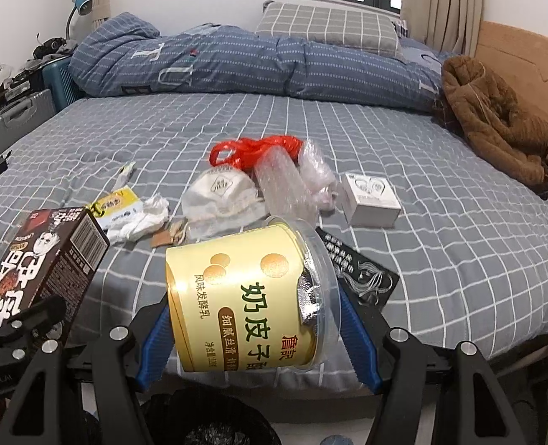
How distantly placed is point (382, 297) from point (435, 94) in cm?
96.2

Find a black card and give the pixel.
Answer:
(360,273)

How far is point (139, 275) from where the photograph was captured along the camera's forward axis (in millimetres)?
243

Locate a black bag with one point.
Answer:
(214, 444)

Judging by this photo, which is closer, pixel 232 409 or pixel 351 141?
pixel 232 409

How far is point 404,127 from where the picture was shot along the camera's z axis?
715 mm

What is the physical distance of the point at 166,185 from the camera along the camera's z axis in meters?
0.381

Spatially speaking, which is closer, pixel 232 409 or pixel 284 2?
pixel 232 409

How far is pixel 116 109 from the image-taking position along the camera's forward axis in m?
0.742

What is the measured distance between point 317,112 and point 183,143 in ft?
1.441

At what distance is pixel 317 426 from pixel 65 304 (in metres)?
0.664

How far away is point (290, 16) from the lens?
86.3cm

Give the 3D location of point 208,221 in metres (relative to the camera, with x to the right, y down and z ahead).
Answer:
(-0.079, -0.002, 0.305)

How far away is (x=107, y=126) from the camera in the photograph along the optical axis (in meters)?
0.610

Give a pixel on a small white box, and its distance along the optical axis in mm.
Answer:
[371,198], 326 mm

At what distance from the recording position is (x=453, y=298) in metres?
0.248

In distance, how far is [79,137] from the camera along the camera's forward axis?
542mm

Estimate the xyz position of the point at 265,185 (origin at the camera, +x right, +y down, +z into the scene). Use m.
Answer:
(-0.011, -0.047, 0.327)

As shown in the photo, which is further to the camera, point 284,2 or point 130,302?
point 284,2

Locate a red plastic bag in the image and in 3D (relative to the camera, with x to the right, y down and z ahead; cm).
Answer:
(256, 147), at (-2.6, -11.3, 37.9)

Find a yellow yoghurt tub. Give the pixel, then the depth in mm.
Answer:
(243, 302), 95 mm

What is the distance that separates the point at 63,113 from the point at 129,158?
0.769m

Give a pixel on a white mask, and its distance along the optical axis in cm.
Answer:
(220,189), 32.0 cm
